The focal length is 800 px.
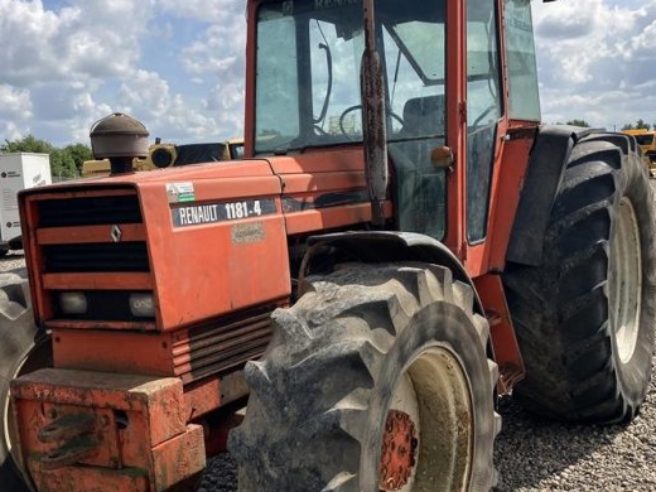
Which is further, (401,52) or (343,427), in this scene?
(401,52)

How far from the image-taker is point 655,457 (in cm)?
473

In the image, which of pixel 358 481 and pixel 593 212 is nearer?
pixel 358 481

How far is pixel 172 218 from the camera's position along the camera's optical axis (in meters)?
3.16

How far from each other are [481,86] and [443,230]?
2.89 feet

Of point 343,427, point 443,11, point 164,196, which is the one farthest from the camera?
point 443,11

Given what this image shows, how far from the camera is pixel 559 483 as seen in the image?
442 cm

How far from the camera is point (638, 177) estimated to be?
18.8 ft

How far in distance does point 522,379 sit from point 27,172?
1705 centimetres

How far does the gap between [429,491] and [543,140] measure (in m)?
2.45

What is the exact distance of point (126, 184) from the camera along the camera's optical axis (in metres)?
3.09

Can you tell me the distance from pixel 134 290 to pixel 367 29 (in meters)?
1.49

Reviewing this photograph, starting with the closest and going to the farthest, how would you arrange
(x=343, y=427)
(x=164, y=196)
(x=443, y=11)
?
(x=343, y=427) < (x=164, y=196) < (x=443, y=11)

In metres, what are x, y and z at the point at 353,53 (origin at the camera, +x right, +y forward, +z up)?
(0.14, 4.44, 1.06)

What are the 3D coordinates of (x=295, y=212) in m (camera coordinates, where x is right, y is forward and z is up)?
(-0.15, 3.76, 0.16)

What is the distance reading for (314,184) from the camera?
154 inches

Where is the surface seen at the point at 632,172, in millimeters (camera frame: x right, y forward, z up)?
(2081, 5602, 504)

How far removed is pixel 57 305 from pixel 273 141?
1677 millimetres

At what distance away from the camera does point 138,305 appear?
3.18 meters

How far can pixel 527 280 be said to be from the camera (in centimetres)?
479

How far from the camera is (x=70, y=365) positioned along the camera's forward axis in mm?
3429

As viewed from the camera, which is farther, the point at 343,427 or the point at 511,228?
the point at 511,228

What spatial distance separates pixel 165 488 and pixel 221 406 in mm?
486
